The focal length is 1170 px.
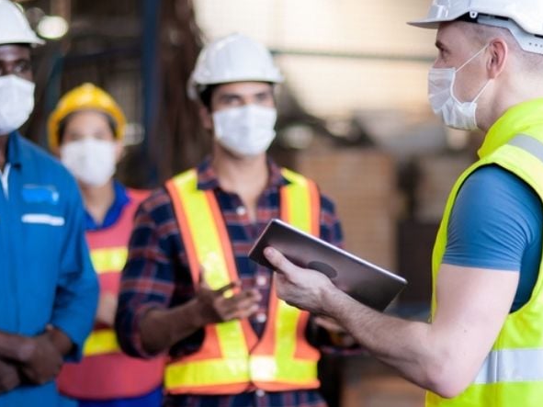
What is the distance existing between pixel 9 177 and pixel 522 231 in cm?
187

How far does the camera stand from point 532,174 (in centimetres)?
249

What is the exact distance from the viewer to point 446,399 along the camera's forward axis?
8.49 feet

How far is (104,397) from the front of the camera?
15.2 feet

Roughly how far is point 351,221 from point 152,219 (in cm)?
379

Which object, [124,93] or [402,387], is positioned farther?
[124,93]

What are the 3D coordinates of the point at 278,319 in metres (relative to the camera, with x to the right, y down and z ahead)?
(0.02, 0.37, 3.80)

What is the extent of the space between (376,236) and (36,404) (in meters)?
4.29

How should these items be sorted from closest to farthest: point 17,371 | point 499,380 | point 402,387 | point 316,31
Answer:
point 499,380 → point 17,371 → point 402,387 → point 316,31

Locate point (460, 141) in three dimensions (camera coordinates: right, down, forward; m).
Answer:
(1.70, -0.55, 10.71)

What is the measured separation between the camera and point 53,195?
3.79 m

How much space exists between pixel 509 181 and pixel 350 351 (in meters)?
1.67

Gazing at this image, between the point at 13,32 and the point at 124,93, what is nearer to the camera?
the point at 13,32

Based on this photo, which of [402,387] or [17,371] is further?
[402,387]

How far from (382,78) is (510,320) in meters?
7.92

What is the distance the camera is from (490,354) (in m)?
2.52

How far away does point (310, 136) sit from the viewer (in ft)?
33.4

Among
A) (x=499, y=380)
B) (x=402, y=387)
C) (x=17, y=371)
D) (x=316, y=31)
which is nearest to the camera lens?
(x=499, y=380)

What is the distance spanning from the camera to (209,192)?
3926 mm

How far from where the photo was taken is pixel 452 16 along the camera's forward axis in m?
2.71

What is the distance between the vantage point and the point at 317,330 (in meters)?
3.83

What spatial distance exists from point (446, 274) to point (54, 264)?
1671mm

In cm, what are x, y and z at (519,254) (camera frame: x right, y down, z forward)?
(51, 10, 244)
